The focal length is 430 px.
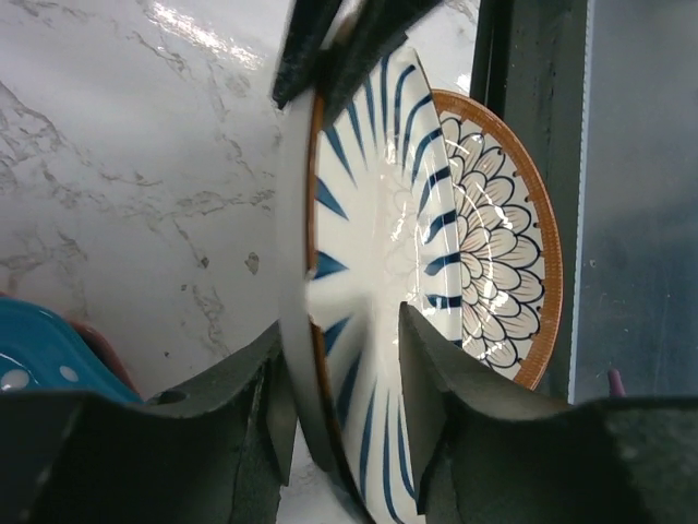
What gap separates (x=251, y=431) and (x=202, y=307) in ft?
0.464

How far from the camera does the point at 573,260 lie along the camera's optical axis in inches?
15.22

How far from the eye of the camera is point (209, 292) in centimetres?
20.5

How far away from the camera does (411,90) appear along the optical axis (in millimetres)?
184

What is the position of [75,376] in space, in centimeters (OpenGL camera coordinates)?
(-9.6, -3.9, -14.5)

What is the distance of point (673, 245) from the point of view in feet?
1.715

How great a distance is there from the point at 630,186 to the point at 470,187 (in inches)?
11.28

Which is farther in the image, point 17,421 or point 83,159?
point 83,159

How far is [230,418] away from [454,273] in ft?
0.625

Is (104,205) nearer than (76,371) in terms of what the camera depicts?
No

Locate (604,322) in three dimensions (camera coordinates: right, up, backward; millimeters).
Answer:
(241, -57, -410)

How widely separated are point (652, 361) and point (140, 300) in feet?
1.674

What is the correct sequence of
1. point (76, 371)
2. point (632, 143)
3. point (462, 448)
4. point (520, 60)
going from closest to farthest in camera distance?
point (462, 448) < point (76, 371) < point (520, 60) < point (632, 143)

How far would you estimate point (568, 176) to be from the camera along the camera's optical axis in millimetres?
393

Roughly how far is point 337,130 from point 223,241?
103 mm

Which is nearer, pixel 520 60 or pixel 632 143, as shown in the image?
pixel 520 60

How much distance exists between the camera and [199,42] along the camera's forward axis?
0.212 meters

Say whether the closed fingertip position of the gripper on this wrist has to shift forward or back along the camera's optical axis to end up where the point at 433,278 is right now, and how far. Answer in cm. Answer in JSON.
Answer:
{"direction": "forward", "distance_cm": 7.0}

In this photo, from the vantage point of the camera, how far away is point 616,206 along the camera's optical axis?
443 mm

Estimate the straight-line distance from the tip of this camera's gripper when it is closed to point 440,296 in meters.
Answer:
0.092

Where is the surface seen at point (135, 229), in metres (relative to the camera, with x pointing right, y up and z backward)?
(-0.097, 0.015, -0.189)

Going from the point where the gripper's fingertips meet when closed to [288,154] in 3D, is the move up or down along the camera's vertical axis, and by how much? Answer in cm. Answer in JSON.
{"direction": "up", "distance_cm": 4.4}

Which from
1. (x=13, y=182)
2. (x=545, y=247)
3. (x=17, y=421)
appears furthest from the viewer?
(x=545, y=247)

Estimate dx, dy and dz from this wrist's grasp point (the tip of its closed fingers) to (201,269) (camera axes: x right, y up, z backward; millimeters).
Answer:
(-72, 16, -54)

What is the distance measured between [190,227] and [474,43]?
10.79 inches

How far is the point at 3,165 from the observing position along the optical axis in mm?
164

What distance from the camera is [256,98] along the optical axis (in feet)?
0.745
